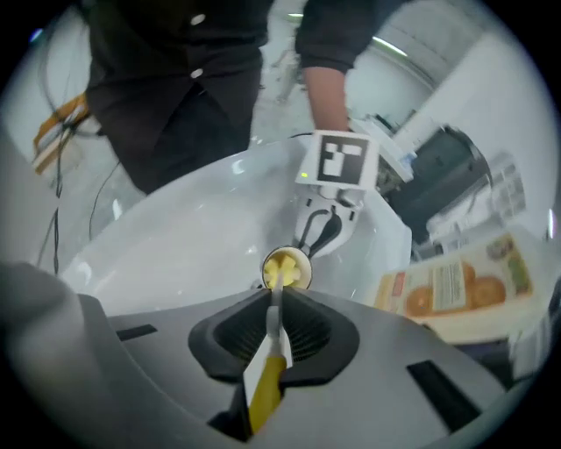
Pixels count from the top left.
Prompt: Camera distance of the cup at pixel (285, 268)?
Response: 18.6 cm.

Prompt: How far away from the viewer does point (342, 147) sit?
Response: Depth: 10.7 cm.

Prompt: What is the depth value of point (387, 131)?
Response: 122.1 cm, roughly.

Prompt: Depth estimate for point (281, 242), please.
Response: I'd estimate 26.4 cm.

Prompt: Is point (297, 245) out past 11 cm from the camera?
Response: yes

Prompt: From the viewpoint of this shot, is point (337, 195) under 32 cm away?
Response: yes

